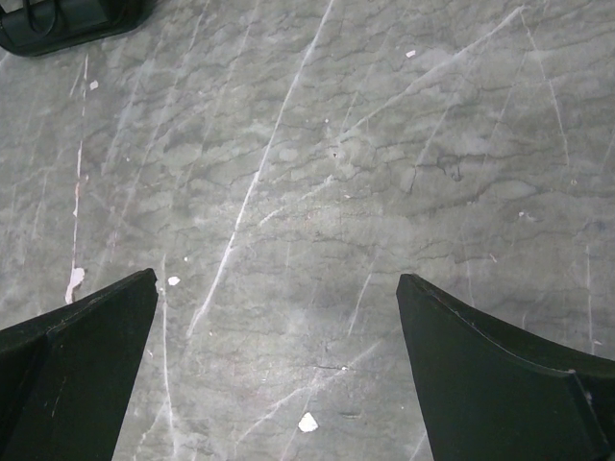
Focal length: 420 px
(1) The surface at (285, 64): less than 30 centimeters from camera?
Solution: yes
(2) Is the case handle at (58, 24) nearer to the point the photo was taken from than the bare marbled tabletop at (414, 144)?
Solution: no
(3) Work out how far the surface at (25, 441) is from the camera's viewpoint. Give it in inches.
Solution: 3.0 inches
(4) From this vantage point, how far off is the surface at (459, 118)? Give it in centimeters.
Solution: 18.3 centimeters
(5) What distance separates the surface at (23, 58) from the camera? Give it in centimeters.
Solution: 29.4 centimeters
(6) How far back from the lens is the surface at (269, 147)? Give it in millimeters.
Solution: 217 millimeters
